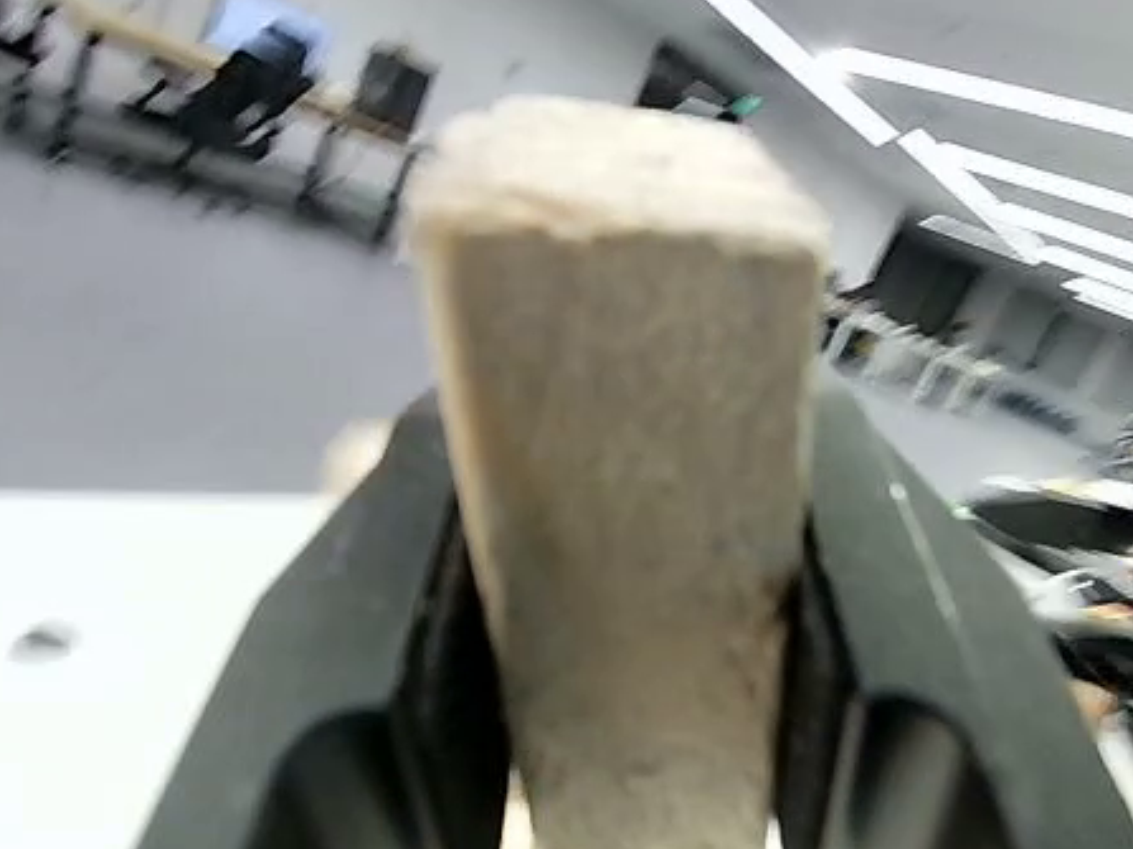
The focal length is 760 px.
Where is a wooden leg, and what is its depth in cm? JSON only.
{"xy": [627, 264], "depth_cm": 5.1}
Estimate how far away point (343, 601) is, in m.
0.056
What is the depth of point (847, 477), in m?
0.065
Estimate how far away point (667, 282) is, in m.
0.051
